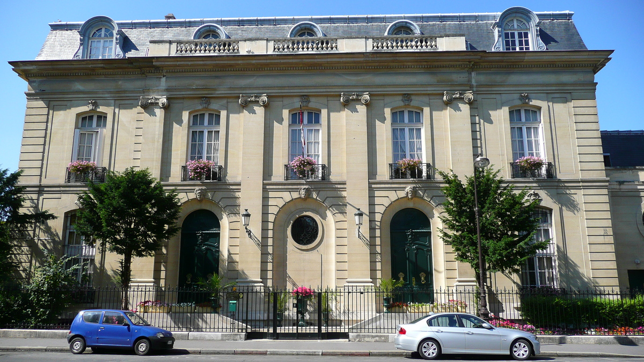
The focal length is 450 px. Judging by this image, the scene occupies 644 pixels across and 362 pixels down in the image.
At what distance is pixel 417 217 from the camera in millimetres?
20969

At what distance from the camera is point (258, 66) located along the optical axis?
2211 cm

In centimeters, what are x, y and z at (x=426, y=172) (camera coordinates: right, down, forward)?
(486, -40, 2105)

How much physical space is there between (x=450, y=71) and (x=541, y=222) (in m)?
8.24

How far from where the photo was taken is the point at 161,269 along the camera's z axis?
20.4 m

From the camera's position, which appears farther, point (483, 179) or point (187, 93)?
point (187, 93)

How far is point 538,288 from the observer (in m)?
19.5

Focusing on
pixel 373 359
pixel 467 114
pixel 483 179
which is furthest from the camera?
pixel 467 114

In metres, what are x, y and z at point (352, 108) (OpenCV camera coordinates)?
(1.46, -3.52, 21.80)

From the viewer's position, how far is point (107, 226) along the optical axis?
1767cm

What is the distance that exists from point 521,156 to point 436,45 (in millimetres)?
6756

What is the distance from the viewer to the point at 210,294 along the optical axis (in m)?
19.5

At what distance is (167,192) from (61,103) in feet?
24.9

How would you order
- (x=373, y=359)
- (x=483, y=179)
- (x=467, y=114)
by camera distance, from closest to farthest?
(x=373, y=359), (x=483, y=179), (x=467, y=114)

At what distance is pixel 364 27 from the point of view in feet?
79.3

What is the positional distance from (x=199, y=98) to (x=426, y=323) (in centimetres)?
1539

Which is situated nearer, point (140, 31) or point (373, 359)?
point (373, 359)

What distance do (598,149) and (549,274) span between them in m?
6.31

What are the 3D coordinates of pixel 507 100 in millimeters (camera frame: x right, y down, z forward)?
(8966, -3881, 21797)

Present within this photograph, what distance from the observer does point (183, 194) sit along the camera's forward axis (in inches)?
832

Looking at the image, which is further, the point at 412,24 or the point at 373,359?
the point at 412,24

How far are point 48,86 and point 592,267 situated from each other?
27283 mm

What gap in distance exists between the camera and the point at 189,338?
622 inches
